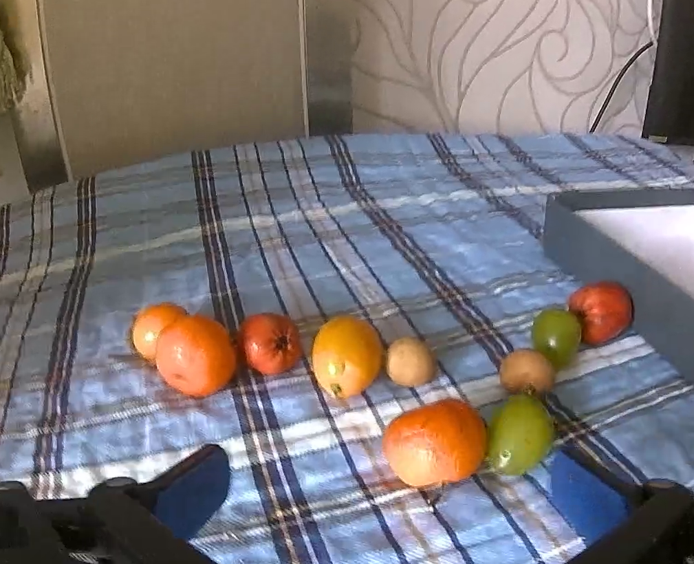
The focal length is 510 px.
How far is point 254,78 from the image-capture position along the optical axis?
0.54 meters

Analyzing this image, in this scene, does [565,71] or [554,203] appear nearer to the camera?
[554,203]

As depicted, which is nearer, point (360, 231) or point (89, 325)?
point (89, 325)

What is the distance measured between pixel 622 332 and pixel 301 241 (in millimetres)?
222

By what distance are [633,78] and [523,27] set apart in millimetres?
230

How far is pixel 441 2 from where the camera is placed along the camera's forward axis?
0.59m

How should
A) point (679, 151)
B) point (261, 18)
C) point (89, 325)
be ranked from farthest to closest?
1. point (679, 151)
2. point (261, 18)
3. point (89, 325)

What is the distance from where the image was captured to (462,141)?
52.0 centimetres

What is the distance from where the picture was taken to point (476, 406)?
0.22m

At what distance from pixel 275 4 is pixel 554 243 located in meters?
0.39

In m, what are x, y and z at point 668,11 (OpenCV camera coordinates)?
(0.446, -0.407, 0.559)

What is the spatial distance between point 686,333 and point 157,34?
54.4 centimetres

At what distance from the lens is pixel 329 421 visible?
0.22 meters

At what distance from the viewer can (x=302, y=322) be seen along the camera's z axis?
0.932 ft

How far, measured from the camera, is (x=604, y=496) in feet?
0.34

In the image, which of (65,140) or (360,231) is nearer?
(360,231)

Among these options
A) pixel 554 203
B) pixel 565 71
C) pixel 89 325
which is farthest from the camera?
pixel 565 71

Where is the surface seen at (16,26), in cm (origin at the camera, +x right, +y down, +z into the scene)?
(-35.9, -28.2, 41.7)

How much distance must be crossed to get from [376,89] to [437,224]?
326 millimetres

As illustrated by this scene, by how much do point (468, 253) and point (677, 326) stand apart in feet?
0.50

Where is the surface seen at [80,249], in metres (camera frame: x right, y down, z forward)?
(-0.215, -0.030, 0.376)

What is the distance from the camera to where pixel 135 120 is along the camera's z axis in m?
0.52

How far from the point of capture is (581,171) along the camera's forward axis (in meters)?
0.49
